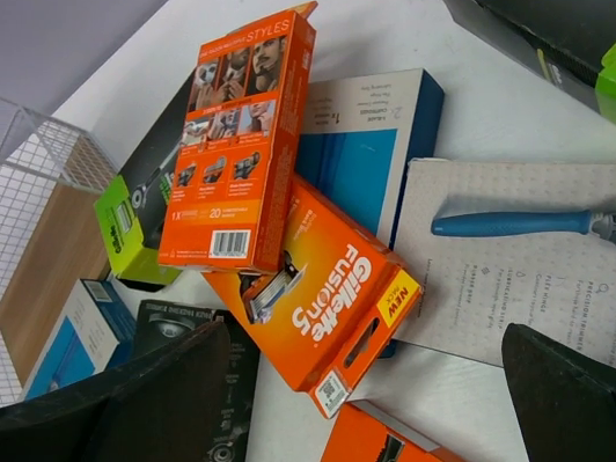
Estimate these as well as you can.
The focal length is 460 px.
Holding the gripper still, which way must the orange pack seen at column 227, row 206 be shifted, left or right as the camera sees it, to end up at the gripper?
Right

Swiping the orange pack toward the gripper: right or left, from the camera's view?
Right

